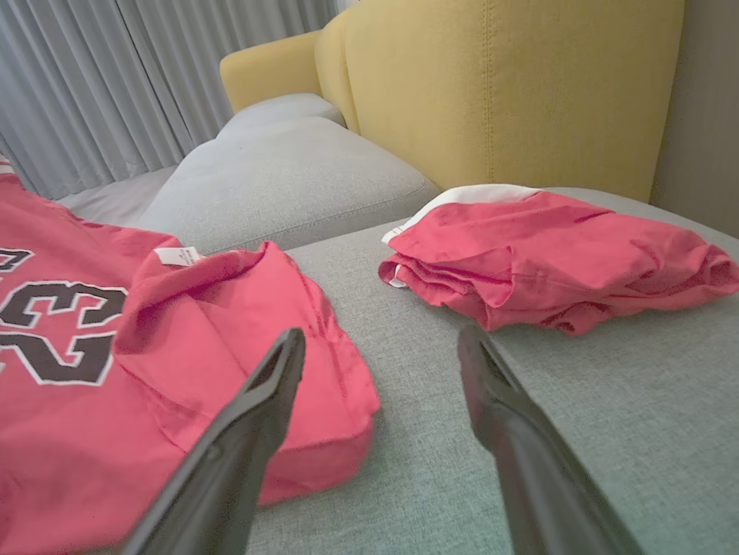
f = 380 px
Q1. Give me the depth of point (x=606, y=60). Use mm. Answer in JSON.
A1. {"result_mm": 483}

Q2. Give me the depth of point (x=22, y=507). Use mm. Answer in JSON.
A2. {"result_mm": 160}

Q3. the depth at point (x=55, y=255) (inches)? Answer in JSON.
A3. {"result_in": 11.3}

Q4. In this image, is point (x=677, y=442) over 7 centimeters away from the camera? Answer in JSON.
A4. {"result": true}

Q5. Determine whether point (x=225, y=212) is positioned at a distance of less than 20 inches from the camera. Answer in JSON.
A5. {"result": false}

